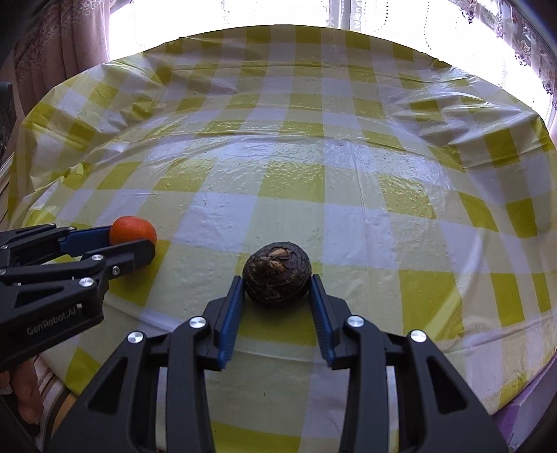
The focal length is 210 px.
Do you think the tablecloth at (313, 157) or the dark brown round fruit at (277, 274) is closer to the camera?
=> Pretty sure it's the dark brown round fruit.
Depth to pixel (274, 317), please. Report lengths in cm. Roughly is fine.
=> I'd say 12 centimeters.
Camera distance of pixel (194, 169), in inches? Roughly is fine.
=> The camera is 8 inches from pixel (194, 169).
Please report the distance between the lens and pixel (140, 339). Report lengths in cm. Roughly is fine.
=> 6 centimeters or so.
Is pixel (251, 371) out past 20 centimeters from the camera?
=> No.
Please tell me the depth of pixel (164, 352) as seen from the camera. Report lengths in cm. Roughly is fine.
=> About 6 centimeters from the camera.
